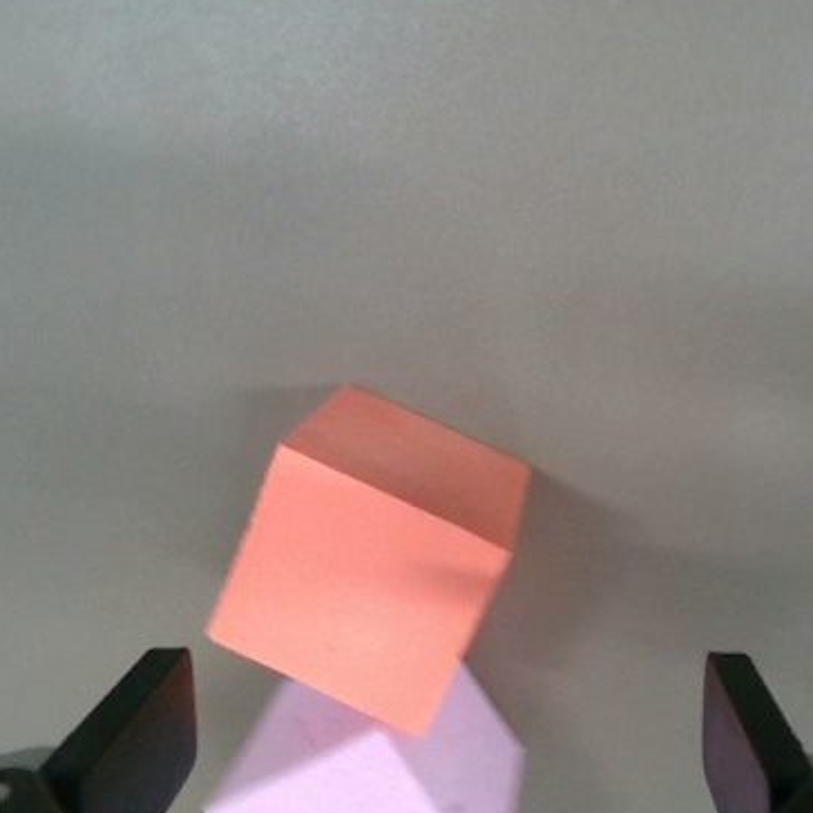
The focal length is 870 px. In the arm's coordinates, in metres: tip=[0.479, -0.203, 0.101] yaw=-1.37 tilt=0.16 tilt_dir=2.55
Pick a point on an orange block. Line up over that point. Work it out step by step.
Orange block: pixel (378, 543)
Where the gripper would land: (482, 589)
Gap right in the image ~ -0.025 m
Gap up in the image ~ 0.011 m
Image right, in the arm's axes = (cos(yaw), sin(yaw)) = (cos(-1.37), sin(-1.37)) = (0.199, -0.980)
Image up, in the arm's axes = (-sin(yaw), cos(yaw)) = (0.980, 0.199)
Move = gap right * image right + gap up * image up = -0.025 * (0.199, -0.980) + 0.011 * (0.980, 0.199) = (0.006, 0.027) m
Target = tip + move = (0.479, -0.203) + (0.006, 0.027) = (0.485, -0.176) m
Distance to move = sqrt(0.006**2 + 0.027**2) = 0.028 m
Lined up before moving (within 0.02 m)? 0.028 >= 0.02, so no
